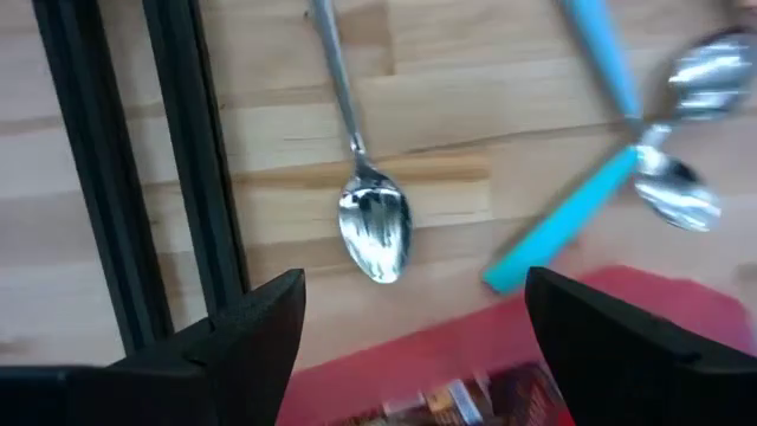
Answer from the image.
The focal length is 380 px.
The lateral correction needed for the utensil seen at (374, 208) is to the left.
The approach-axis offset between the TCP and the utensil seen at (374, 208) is 10.3 centimetres.
